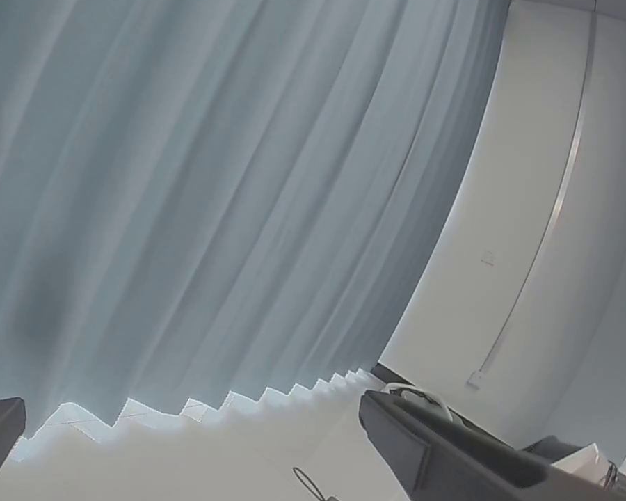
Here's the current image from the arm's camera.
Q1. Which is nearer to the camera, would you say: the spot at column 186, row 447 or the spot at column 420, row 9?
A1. The spot at column 186, row 447.

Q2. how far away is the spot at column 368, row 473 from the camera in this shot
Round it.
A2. 1.14 metres.

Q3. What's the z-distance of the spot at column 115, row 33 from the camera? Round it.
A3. 0.41 metres.

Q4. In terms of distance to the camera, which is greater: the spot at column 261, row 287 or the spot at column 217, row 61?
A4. The spot at column 261, row 287.

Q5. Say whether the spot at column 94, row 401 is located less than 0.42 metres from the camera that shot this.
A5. No.

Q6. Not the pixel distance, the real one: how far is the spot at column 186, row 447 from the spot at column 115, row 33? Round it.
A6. 0.92 metres.

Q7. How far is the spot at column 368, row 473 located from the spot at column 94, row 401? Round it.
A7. 0.91 metres.

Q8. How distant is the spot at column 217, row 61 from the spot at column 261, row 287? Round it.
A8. 0.57 metres.

